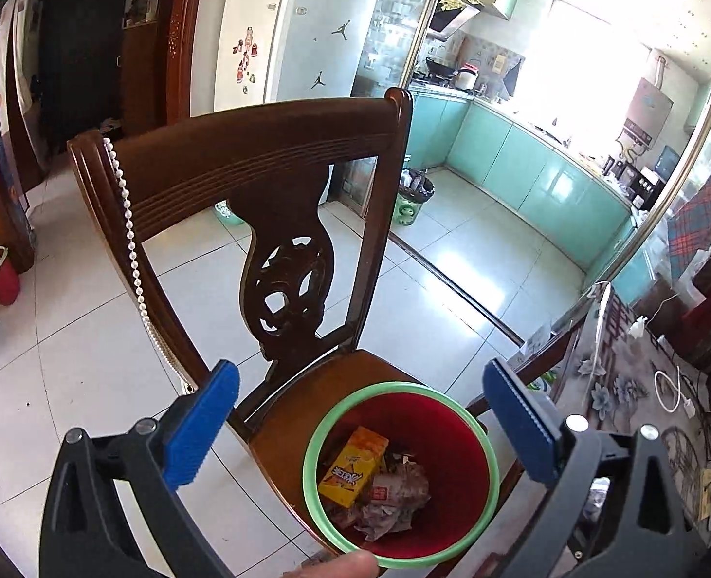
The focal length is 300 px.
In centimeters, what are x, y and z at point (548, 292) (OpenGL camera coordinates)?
(131.9, -3.6, -174.6)

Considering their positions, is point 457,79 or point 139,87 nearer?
point 139,87

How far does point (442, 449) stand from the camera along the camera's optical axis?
415 millimetres

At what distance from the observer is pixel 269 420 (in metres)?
0.526

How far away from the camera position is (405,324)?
4.337 ft

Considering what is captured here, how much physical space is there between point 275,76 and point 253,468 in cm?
141.1

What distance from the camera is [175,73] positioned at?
3.385ft

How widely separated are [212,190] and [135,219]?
0.080 meters

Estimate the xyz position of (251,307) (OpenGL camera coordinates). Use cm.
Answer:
(-13.2, -2.3, -36.5)

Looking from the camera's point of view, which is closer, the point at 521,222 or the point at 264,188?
the point at 264,188

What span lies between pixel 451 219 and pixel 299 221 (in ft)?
6.116

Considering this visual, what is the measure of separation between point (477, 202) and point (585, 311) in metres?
1.971

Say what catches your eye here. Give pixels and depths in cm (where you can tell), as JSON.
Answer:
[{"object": "yellow carton", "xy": [353, 465], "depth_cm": 39.7}, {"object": "dark wooden chair", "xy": [248, 165], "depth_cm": 25.9}, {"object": "bead string", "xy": [131, 233]}, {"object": "green bin", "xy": [413, 199], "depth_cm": 165.7}]

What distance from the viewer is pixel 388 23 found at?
40.96 inches

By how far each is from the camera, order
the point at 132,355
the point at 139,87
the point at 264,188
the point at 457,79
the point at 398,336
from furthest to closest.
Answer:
the point at 457,79, the point at 139,87, the point at 398,336, the point at 132,355, the point at 264,188

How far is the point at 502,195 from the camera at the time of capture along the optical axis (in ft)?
7.827

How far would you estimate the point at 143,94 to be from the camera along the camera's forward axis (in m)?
1.634

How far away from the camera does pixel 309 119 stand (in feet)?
0.931
